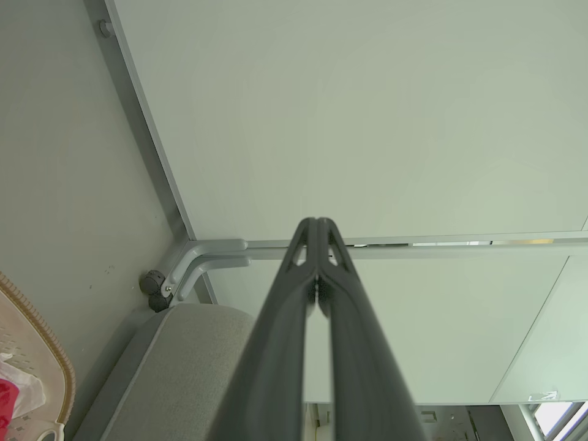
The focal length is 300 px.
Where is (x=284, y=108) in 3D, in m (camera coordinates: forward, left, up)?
(0.683, 0.020, 0.257)

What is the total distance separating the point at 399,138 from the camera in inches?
27.35

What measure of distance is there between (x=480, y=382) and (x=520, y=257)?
736 millimetres

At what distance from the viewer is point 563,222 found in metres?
0.783

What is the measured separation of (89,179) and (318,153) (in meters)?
0.511

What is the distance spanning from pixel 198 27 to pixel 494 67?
618 mm

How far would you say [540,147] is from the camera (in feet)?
2.196

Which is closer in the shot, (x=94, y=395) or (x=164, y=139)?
(x=94, y=395)

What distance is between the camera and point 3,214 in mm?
472

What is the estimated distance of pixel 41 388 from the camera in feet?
1.335

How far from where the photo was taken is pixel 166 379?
0.587 meters

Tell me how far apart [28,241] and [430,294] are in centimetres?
104.5

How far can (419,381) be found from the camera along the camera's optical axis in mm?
1303

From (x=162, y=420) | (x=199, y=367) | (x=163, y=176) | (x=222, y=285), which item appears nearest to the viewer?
(x=162, y=420)

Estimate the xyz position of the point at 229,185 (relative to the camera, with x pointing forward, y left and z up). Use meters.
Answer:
(0.819, 0.171, 0.096)

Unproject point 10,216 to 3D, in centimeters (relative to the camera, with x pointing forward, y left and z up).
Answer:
(48.2, 45.4, 0.6)

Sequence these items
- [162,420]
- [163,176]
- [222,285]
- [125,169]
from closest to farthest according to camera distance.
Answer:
[162,420], [125,169], [163,176], [222,285]

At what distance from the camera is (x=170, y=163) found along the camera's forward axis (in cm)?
79.7

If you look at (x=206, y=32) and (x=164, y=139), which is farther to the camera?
(x=164, y=139)

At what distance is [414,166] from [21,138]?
0.796 meters

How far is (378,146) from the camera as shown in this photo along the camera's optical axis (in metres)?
0.713

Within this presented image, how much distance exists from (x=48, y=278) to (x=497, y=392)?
1708 millimetres

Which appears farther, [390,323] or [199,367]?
[390,323]
